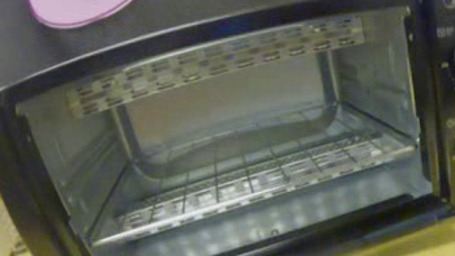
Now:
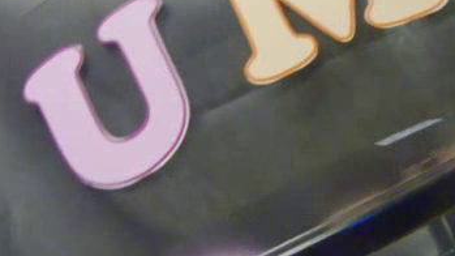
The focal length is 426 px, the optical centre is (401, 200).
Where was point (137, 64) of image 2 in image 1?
out of view
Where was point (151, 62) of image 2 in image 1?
out of view
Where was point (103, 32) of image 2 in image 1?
out of view
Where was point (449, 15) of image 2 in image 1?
out of view
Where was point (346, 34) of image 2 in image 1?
out of view
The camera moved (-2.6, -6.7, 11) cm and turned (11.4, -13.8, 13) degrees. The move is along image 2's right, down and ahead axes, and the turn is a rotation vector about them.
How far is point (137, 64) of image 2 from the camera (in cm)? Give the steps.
Match in image 1: out of view, so can't triangulate
Estimated depth: about 55.7 cm
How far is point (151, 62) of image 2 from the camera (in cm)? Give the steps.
Match in image 1: out of view, so can't triangulate
Estimated depth: about 56.2 cm
